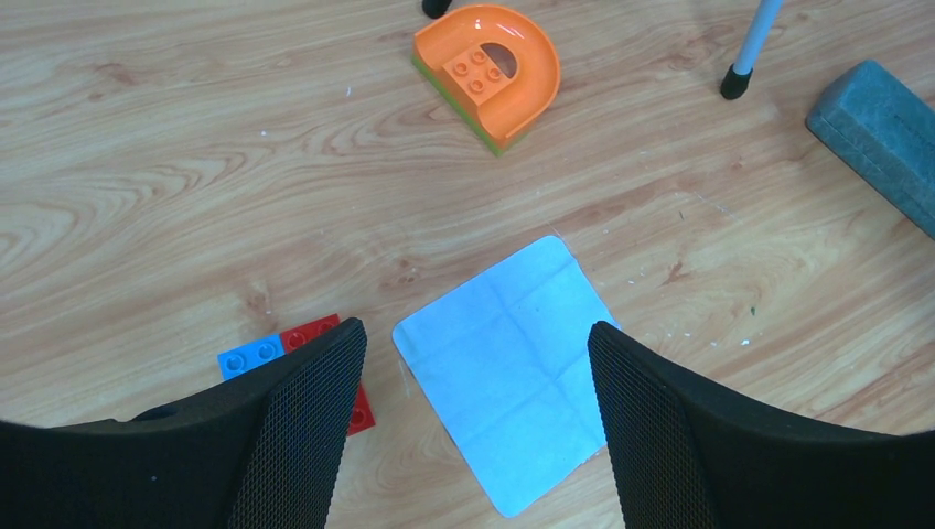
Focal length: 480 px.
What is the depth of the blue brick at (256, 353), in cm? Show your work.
Real size ≈ 3.1 cm
Opposite edges: (221, 368), (281, 344)
Apparent size = √((281 − 221)² + (368 − 344)²) = 65 px
Depth = focal length × real size ÷ apparent size = 480 × 3.1 ÷ 65 = 22.9 cm
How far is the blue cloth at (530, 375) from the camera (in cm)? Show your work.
Real size ≈ 13.7 cm
Opposite edges: (472, 278), (582, 462)
Apparent size = √((582 − 472)² + (462 − 278)²) = 214 px
Depth = focal length × real size ÷ apparent size = 480 × 13.7 ÷ 214 = 30.7 cm
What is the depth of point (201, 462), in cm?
6.3
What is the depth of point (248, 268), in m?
0.293
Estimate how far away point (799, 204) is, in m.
0.382
